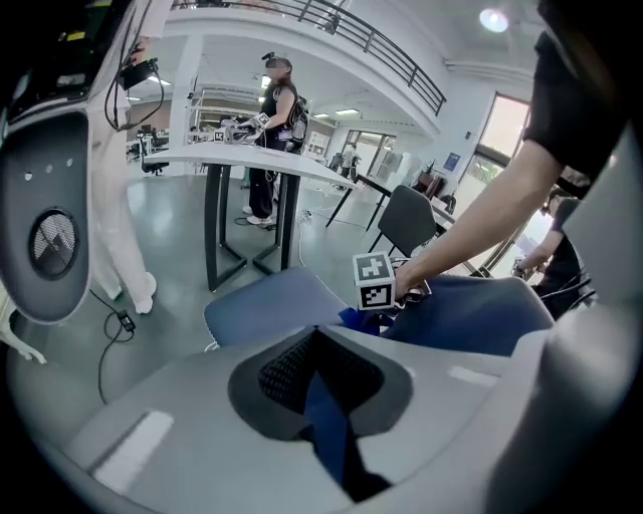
Need depth of the chair seat @ (270,307) from the camera.
A) 415 mm
B) 220 mm
A
Please identify which of the cloth @ (355,319) and the person @ (273,132) is nearest the camera.
A) the cloth
B) the person
A
What's the camera depth reading for the white table @ (251,162)?
A) 175 mm
B) 254 mm
C) 367 mm
D) 121 mm
C
Is it the case that pixel (399,122) is closer to the camera than pixel (322,228)?
A) Yes
B) No
B
Pixel (366,270) is how far from the camera?
A) 247 mm
B) 461 mm
A
What distance is pixel (260,158) from the camera at?
A) 454 mm
B) 782 mm
A
Depth reading at pixel (217,235)?
A) 605 mm
B) 4266 mm
C) 1160 mm
D) 2224 mm
C
Estimate the true distance between pixel (366,270) and the chair seat @ (270,307).
A) 556 mm
B) 166 mm
C) 1019 mm
D) 304 mm
D
